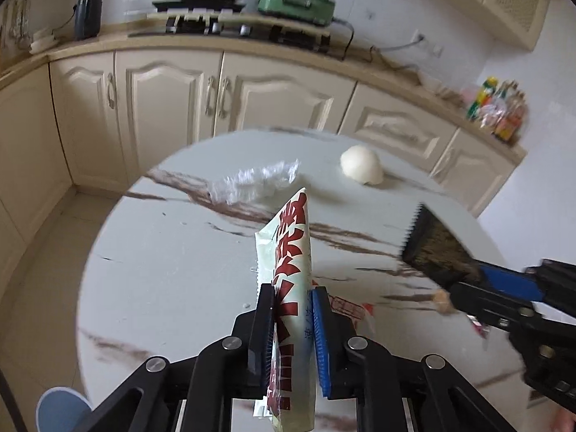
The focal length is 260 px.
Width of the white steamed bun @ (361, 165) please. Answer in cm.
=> 5.7 cm
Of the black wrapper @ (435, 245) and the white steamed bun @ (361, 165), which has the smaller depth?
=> the black wrapper
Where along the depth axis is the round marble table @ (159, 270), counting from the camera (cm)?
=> 19.3 cm
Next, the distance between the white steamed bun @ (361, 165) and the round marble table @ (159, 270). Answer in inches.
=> 10.7 in
